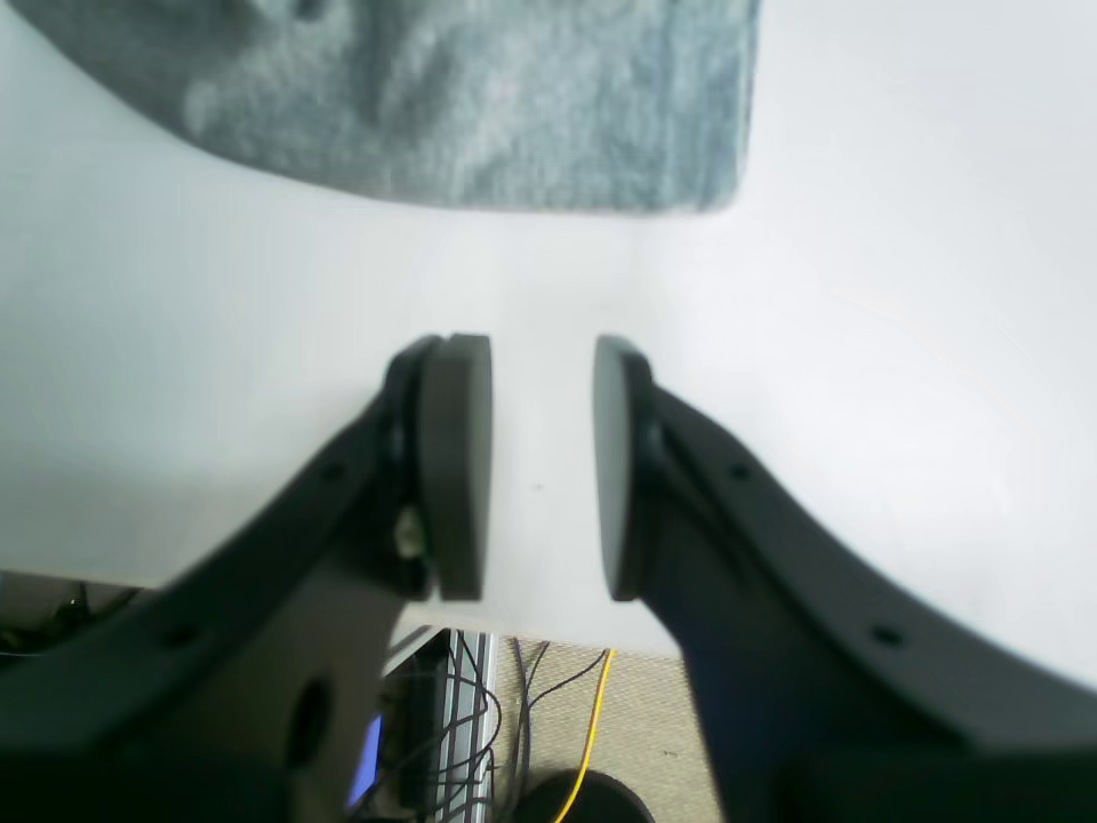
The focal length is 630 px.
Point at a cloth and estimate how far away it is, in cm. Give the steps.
Position in the image: (483, 104)
Edge pixels: (133, 106), (749, 106)
Size in the image = 749 − 133 = 616 px
Actual size ≈ 16.7 cm
Distance from the camera = focal length × actual size ÷ size in the image = 630 × 16.7 ÷ 616 = 17.1 cm
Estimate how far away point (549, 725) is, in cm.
85.5
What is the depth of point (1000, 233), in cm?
14.8
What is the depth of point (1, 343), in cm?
17.3
